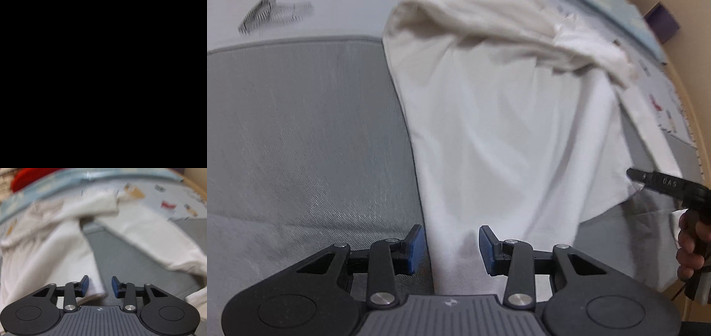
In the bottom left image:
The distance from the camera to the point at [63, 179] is 50.0 centimetres.
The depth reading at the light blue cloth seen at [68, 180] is 47.2 centimetres.
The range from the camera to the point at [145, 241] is 22.0 centimetres.
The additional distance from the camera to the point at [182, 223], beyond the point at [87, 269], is 6.2 centimetres.
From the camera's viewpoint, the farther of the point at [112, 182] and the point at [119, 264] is the point at [112, 182].
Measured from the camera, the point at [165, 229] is 23.4 centimetres away.
